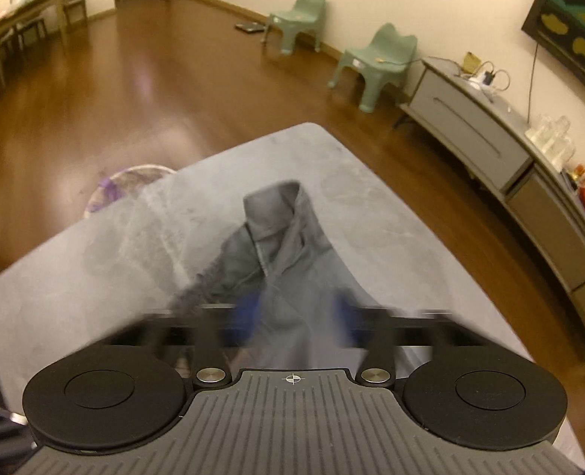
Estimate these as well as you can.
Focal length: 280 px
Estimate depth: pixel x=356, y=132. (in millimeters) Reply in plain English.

Roughly 1194 millimeters.

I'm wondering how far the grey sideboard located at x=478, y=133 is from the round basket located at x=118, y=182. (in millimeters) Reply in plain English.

Approximately 1298 millimeters.

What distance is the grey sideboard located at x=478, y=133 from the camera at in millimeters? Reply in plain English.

Roughly 953 millimeters.

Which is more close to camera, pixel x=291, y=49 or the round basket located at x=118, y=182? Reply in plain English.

I'd say the round basket located at x=118, y=182.

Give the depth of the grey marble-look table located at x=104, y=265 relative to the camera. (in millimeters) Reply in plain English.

231 millimeters.

